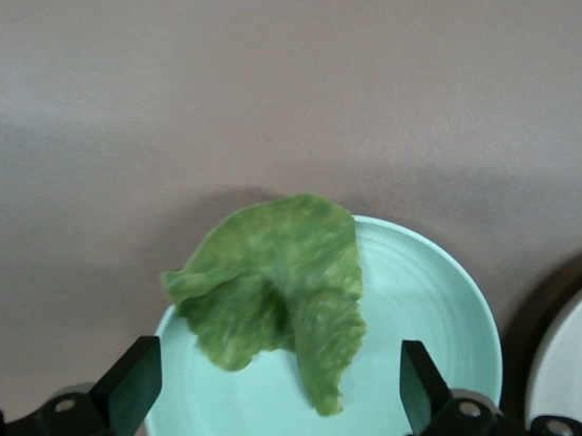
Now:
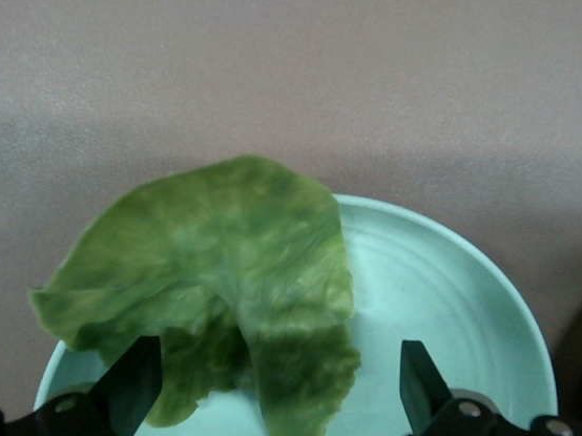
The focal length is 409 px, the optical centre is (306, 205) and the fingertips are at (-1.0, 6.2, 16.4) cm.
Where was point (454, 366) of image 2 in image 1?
[432, 337]
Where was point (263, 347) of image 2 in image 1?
[301, 317]
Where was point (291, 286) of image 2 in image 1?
[320, 276]
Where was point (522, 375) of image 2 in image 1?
[481, 346]
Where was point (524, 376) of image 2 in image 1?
[482, 346]
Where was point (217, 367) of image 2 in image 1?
[267, 332]
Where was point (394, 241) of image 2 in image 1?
[391, 246]
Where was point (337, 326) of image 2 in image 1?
[351, 304]
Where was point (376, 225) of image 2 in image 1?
[379, 235]
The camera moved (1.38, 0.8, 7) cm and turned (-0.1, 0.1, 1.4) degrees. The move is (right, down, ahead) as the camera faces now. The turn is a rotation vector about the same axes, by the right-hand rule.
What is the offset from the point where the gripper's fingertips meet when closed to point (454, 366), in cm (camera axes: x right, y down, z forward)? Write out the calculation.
In image 1: (432, 337)
Lens distortion: small
Without the rotation = (432, 337) rotated by (0.1, -0.1, -1.4) degrees = (434, 333)
Parallax in y = 333 - 366 = -33 px
Pixels from centre = 333 - 205 = 128 px
Depth = (focal length * move down - pixels from centre * move ahead) / parallax = (409 * 0.8 - 128 * 7) / (-33) = (327.2 - 896) / (-33) = -568.8 / (-33) = 17.2 cm
Right of the camera = (x - centre x) * depth / focal length = (454 - 306) * 17.2 / 409 = 6.2 cm
Down from the camera = (y - centre y) * depth / focal length = (366 - 205) * 17.2 / 409 = 6.8 cm
Offset = (right, down, depth) - fingertips = (6.2, 6.8, 17.2) - (-1.0, 6.2, 16.4) = (7.2, 0.6, 0.8) cm
Between the fingers? no
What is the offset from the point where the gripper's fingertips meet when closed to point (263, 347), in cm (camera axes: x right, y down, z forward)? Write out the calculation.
In image 1: (301, 317)
Lens distortion: small
Without the rotation = (301, 317) rotated by (0.1, -0.1, -1.4) degrees = (303, 316)
Parallax in x = 303 - 263 = 40 px
Pixels from centre = 303 - 306 = -3 px
Depth = (focal length * move right - pixels from centre * move ahead) / parallax = (409 * 1.38 - (-3) * 7) / 40 = (564.42 - (-21)) / 40 = 585.42 / 40 = 14.6 cm
Right of the camera = (x - centre x) * depth / focal length = (263 - 306) * 14.6 / 409 = -1.5 cm
Down from the camera = (y - centre y) * depth / focal length = (347 - 205) * 14.6 / 409 = 5.1 cm
Offset = (right, down, depth) - fingertips = (-1.5, 5.1, 14.6) - (-1.0, 6.2, 16.4) = (-0.5, -1.1, -1.8) cm
Between the fingers? maybe
